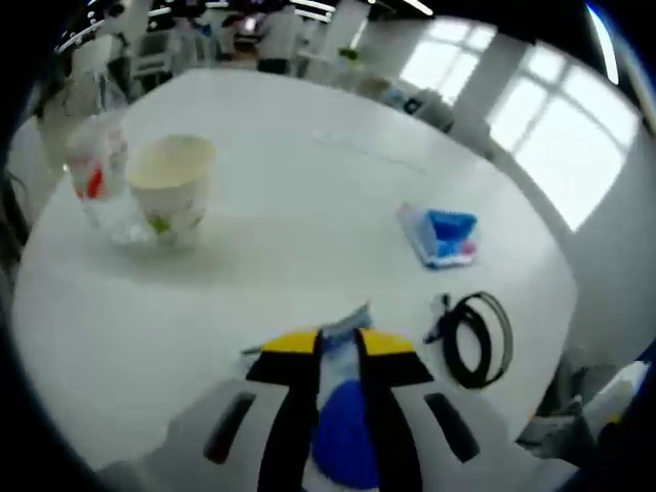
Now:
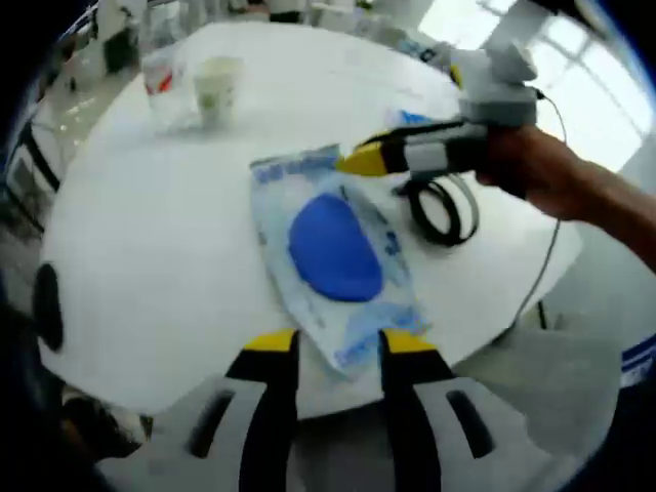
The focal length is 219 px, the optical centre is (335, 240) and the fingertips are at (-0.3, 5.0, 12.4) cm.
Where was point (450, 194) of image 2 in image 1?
[483, 319]
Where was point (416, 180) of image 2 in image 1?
[450, 313]
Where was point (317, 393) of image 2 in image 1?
out of view
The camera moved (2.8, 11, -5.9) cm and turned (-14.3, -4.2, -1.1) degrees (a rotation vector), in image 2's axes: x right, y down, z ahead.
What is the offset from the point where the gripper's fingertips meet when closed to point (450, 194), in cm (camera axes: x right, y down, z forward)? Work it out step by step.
In image 1: (483, 319)
Lens distortion: too large to triangulate
Depth ≈ 27.1 cm
Right of the camera ≈ 16.0 cm
Down from the camera ≈ -6.5 cm
Offset = (right, down, depth) − fingertips = (16.0, -6.5, 27.1) − (-0.3, 5.0, 12.4) = (16.3, -11.5, 14.7) cm
Would closing now pinch that exact spot? no
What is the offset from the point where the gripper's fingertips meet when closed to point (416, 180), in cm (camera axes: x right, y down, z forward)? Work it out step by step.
In image 1: (450, 313)
Lens distortion: too large to triangulate
Depth ≈ 25.5 cm
Right of the camera ≈ 10.2 cm
Down from the camera ≈ -7.6 cm
Offset = (right, down, depth) − fingertips = (10.2, -7.6, 25.5) − (-0.3, 5.0, 12.4) = (10.5, -12.6, 13.1) cm
Would closing now pinch that exact spot? no
